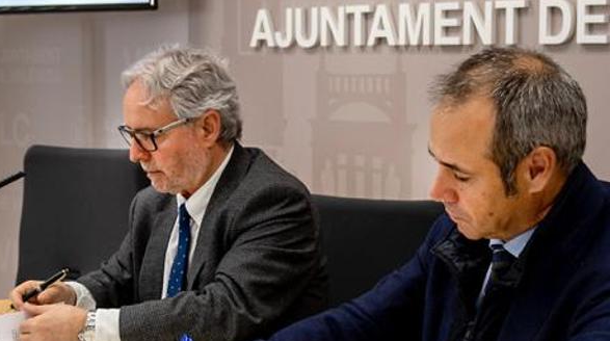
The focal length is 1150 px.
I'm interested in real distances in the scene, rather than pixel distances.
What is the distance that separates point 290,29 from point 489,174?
74.9 inches

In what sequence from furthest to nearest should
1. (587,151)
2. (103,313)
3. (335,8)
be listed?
(335,8) → (587,151) → (103,313)

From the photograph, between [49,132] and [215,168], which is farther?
[49,132]

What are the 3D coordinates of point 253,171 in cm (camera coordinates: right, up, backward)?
(-10, 0, -233)

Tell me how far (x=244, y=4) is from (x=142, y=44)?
1.60 ft

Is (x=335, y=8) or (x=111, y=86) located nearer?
(x=335, y=8)

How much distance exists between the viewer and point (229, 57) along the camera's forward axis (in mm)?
3629

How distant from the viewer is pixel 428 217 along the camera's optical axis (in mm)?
2296

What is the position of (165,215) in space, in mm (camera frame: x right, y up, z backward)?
(-295, -95, -2453)

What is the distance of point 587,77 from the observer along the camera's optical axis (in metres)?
2.76

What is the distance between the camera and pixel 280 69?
11.4 ft

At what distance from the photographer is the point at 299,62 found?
341cm

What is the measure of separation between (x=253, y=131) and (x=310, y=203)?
52.2 inches

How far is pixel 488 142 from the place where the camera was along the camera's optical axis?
1578 mm

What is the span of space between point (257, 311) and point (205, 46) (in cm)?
171

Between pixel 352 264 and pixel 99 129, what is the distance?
1853 millimetres

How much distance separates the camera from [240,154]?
2.38 m

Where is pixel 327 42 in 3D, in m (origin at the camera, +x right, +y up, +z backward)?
(0.07, 0.37, -3.32)

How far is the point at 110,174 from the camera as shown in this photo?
294 centimetres

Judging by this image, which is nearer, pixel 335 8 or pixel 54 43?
pixel 335 8

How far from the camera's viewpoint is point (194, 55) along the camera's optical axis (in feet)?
7.85

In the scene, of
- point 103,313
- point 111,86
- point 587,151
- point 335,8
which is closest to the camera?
point 103,313

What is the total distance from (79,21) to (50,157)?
1.10 m
